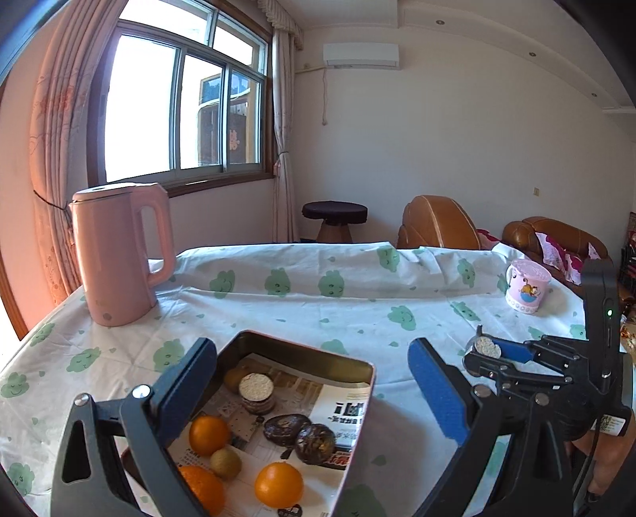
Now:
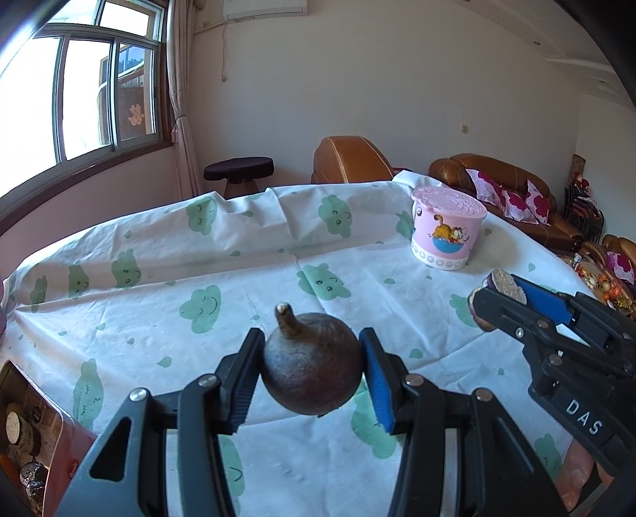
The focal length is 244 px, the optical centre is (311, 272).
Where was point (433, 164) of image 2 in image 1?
[507, 226]
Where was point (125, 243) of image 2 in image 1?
[329, 264]
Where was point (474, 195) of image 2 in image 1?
[541, 259]
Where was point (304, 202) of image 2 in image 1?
[448, 260]
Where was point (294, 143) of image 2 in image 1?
[386, 194]
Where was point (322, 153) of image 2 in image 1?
[416, 210]
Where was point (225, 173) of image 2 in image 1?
[324, 214]
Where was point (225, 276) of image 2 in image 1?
[409, 301]
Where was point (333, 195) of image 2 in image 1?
[464, 259]
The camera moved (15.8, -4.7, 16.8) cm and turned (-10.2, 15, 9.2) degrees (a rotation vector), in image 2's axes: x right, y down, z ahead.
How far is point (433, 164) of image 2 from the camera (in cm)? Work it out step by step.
In image 1: (507, 226)
Lens distortion: too large to triangulate
Estimated depth ≈ 211.5 cm
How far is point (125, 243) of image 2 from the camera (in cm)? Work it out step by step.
In image 1: (329, 264)
Lens distortion: too large to triangulate
Estimated depth ≈ 24.8 cm
